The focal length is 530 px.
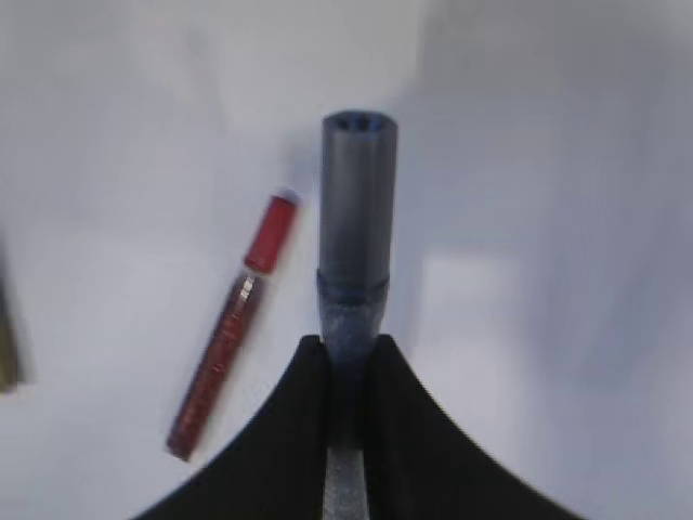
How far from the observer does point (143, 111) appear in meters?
0.252

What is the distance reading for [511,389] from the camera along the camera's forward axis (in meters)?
0.222

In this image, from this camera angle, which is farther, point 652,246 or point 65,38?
point 65,38

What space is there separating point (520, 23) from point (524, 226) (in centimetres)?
8.1

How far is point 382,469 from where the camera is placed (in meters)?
0.084

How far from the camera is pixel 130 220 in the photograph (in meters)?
0.259

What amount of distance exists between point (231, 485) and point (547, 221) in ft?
0.594

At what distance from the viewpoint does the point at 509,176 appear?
218mm

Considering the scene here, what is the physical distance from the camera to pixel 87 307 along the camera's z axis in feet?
0.878

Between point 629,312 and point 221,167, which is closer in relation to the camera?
point 629,312

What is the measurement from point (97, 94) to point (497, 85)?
7.29 inches

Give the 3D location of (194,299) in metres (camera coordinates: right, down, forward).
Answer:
(-0.074, 0.029, 0.254)

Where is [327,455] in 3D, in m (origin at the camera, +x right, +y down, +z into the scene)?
(-0.004, 0.042, 0.103)

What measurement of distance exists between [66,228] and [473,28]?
21.3cm

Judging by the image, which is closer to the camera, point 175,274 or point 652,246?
point 652,246

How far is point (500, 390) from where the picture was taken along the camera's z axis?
224 millimetres

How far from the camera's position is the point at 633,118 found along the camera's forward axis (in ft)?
0.677
